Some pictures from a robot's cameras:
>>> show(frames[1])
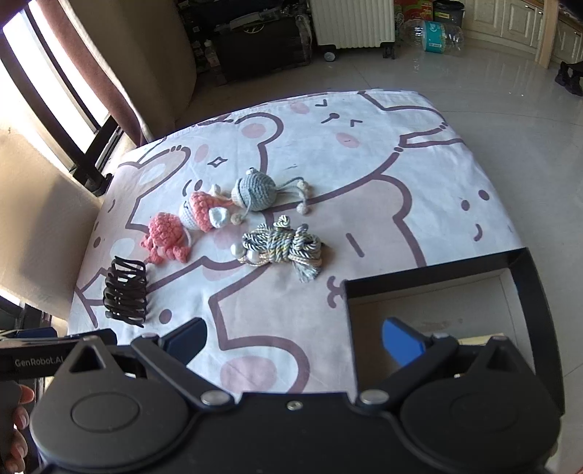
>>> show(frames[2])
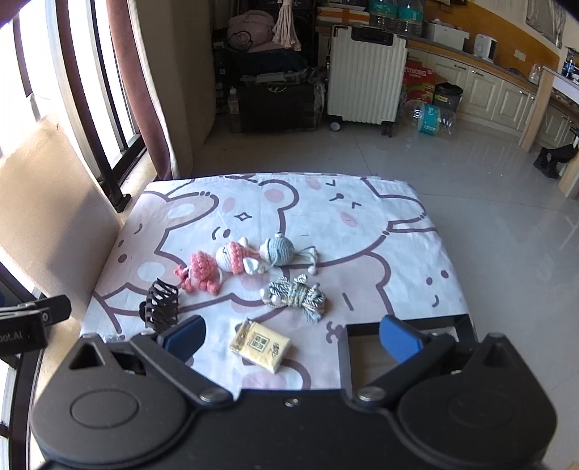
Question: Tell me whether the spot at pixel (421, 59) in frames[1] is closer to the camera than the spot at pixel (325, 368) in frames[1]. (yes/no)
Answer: No.

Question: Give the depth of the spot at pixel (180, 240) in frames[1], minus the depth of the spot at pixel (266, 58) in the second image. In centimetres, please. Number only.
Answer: -61

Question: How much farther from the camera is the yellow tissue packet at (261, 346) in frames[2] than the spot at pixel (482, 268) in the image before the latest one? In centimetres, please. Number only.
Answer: 12

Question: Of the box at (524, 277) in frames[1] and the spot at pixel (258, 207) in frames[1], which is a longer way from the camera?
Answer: spot at pixel (258, 207) in frames[1]

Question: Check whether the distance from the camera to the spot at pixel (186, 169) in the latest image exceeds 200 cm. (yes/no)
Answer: No.

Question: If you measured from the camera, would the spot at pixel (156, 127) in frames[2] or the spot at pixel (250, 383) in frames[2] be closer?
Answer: spot at pixel (250, 383) in frames[2]

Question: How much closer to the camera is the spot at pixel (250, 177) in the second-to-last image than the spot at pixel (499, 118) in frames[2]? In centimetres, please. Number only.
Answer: 113

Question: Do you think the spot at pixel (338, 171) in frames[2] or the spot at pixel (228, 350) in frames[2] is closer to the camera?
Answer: spot at pixel (228, 350) in frames[2]

